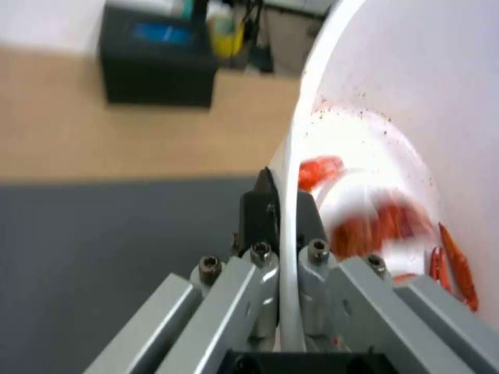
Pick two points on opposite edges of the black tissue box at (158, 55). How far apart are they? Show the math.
Physical size ≈ 19.4 cm
Edges: (100, 53), (215, 58)
Size in pixels = √((215 − 100)² + (58 − 53)²) = 115 px
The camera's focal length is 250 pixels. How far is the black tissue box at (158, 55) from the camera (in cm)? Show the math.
Distance from the camera = focal length × physical size / size in pixels = 250 × 19.4 / 115 = 42.2 cm
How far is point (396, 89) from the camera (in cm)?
20.4
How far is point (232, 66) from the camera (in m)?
0.882
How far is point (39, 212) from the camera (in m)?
0.348
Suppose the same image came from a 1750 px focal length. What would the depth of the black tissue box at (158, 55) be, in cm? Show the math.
Distance from the camera = focal length × physical size / size in pixels = 1750 × 19.4 / 115 = 295.2 cm
